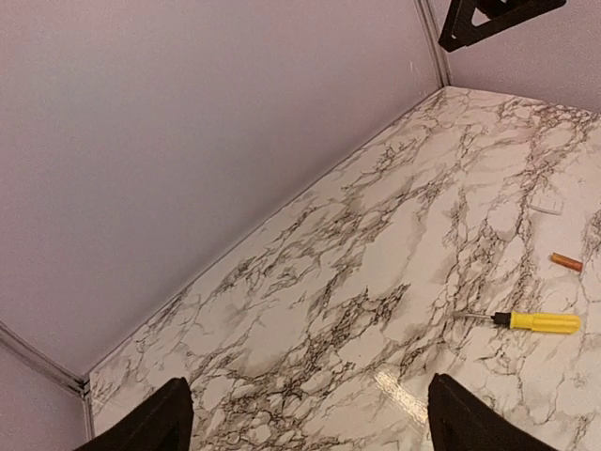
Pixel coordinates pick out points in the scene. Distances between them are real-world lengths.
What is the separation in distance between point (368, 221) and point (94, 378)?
609 mm

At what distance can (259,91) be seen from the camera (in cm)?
54.5

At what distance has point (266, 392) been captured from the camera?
1.163 feet

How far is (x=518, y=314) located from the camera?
10.88 inches

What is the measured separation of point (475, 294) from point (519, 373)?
110 mm

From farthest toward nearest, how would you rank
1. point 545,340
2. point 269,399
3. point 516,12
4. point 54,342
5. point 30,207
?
point 54,342 → point 30,207 → point 269,399 → point 545,340 → point 516,12

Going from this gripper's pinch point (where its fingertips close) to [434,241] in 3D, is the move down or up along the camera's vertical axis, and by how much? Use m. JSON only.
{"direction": "up", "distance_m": 0.040}

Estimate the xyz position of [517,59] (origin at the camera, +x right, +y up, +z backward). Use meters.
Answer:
(0.492, 0.401, -0.551)

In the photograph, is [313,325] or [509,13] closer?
[509,13]

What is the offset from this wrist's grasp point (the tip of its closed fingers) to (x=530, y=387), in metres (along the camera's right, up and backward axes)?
(0.216, -0.098, -0.137)

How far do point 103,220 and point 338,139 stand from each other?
19.70 inches

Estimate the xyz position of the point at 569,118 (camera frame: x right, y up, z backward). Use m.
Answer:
(0.526, 0.227, -0.456)

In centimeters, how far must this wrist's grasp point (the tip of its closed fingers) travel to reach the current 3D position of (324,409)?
26.1

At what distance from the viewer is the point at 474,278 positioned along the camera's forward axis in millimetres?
347

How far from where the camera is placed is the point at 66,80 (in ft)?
1.186

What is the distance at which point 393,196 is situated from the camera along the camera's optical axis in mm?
517

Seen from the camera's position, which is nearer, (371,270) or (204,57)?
(371,270)

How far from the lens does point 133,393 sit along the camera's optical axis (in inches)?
16.90

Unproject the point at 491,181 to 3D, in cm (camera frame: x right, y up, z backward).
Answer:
(29.4, 8.0, -44.2)

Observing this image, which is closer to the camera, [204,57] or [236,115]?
[204,57]

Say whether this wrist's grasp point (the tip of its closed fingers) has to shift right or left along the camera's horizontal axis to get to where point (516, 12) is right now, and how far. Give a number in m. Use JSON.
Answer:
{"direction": "right", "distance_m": 0.132}

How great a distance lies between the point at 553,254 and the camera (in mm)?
308

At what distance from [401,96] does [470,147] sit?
0.280 meters

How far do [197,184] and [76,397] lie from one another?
547 millimetres

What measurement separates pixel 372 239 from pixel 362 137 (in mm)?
324

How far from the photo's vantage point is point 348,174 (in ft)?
2.033

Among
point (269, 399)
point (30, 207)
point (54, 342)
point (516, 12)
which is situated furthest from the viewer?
point (54, 342)
